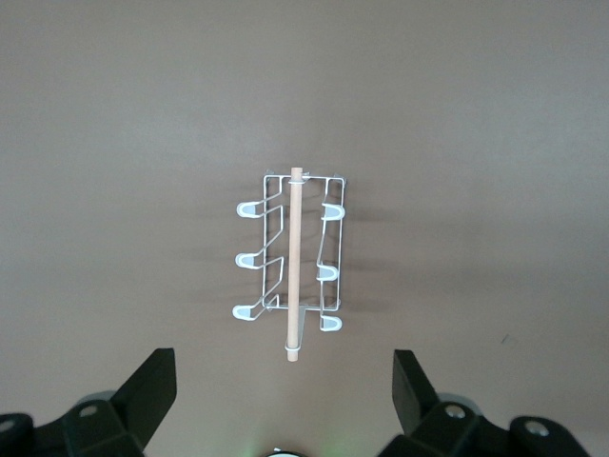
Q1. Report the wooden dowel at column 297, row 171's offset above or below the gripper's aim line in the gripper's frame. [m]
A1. up 0.110 m

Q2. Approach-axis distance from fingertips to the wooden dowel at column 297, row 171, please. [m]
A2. 0.287 m

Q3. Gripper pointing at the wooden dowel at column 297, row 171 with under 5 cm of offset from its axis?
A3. no

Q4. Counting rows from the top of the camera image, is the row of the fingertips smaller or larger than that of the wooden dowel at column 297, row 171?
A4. larger

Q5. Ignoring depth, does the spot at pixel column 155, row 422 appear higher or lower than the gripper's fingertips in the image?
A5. lower

